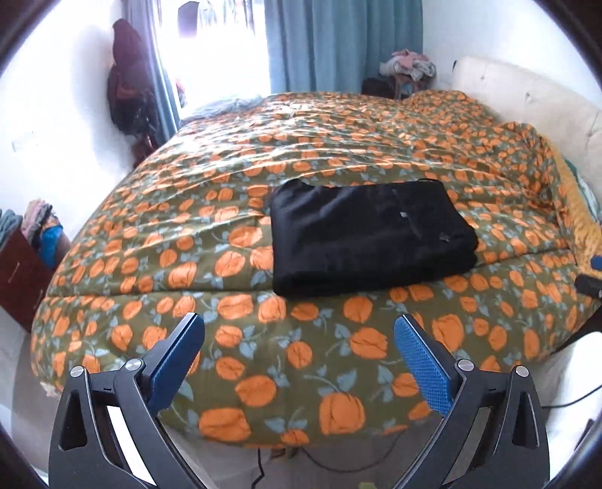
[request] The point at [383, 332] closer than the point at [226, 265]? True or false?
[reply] true
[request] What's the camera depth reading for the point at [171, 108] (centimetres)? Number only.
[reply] 203.9
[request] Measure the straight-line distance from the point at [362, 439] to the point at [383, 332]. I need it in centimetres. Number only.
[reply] 12.7
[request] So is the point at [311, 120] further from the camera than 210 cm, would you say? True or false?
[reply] false
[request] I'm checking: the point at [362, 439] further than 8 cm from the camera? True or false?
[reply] true
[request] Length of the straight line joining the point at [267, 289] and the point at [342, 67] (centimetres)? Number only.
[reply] 236.1
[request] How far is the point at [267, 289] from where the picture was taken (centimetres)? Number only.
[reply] 30.3
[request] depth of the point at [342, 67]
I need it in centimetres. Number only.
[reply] 172.6
